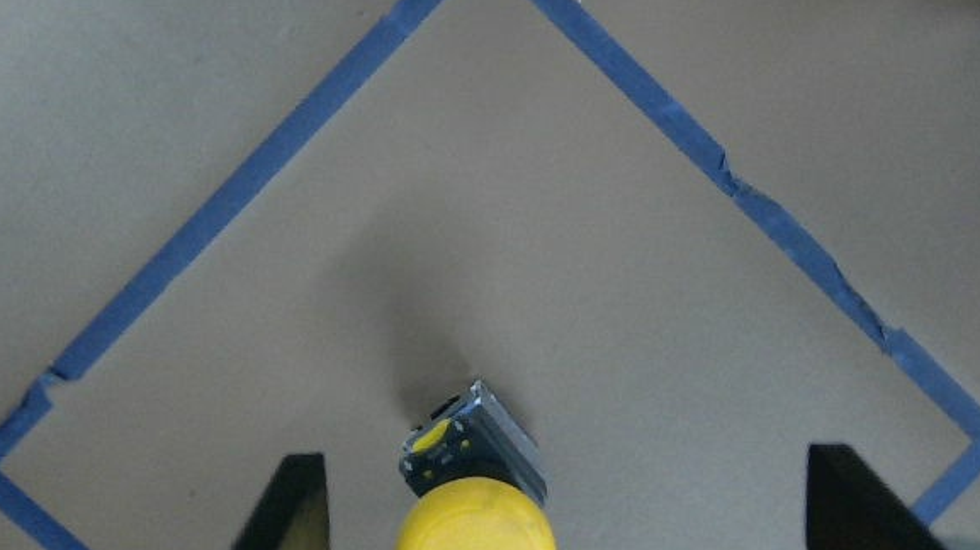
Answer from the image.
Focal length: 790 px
Question: The gripper tips — how far from the yellow cap at [474, 535]?
A: 3.9 cm B: 2.4 cm
Answer: A

